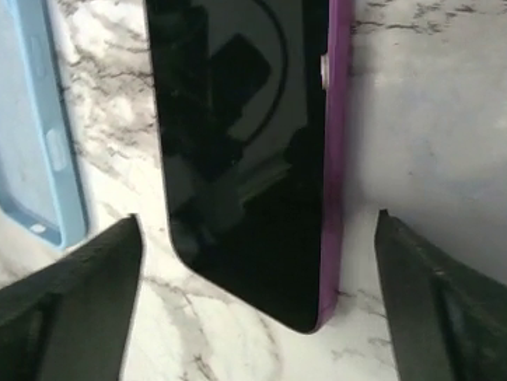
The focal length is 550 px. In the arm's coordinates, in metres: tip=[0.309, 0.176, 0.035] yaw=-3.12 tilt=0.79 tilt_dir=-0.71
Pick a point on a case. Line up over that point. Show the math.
Case: pixel (2, 73)
Where the gripper would land: (289, 213)
Error right in the picture: about -0.168 m
Error up in the picture: about 0.020 m
Picture right, in the arm's axes = (cos(yaw), sin(yaw)) = (cos(-3.12), sin(-3.12)) = (-1.000, -0.022)
Picture up, in the arm's axes = (-sin(yaw), cos(yaw)) = (0.022, -1.000)
Move = error right * picture right + error up * picture up = -0.168 * (-1.000, -0.022) + 0.020 * (0.022, -1.000) = (0.168, -0.016) m
New position = tip + move = (0.309, 0.176) + (0.168, -0.016) = (0.477, 0.160) m
Length of the move = sqrt(0.168^2 + (-0.016)^2) = 0.169 m
Lined up before the move (within 0.02 m)? 0.169 >= 0.02, so no
